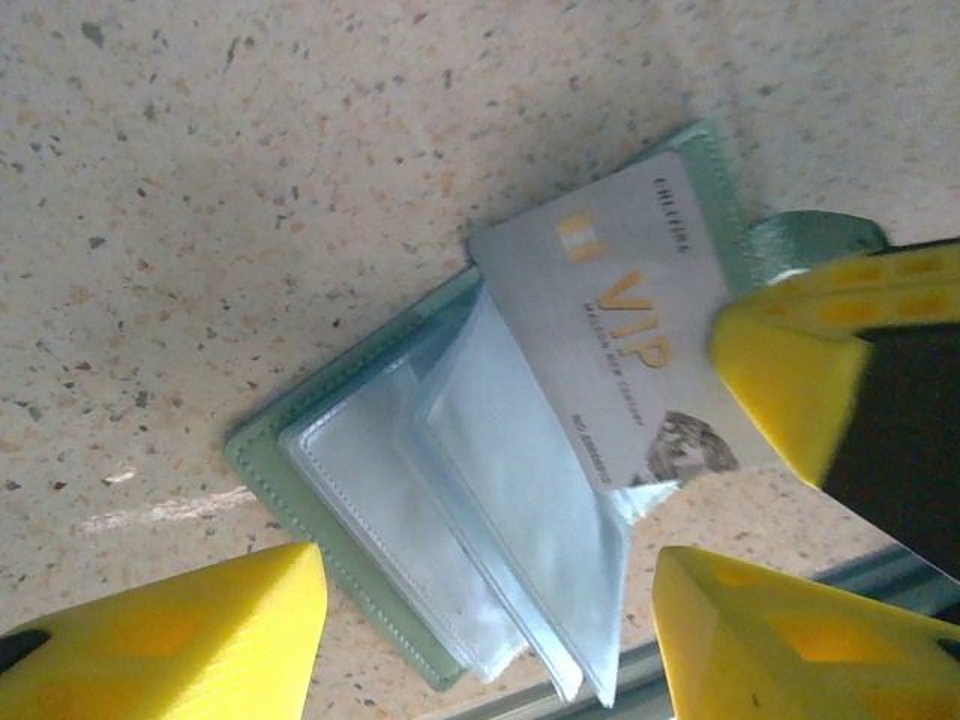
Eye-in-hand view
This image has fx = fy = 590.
**If the sage-green card holder at (263, 450) were dragged vertically to the bottom of the photo, would the bottom-left quarter contain it?
1: yes 2: no**
1

**If you swept your gaze across the photo from one side edge to the other, which edge, right or left, should you start from to reach the sage-green card holder at (263, 450) as late as possible?
1: right 2: left**
1

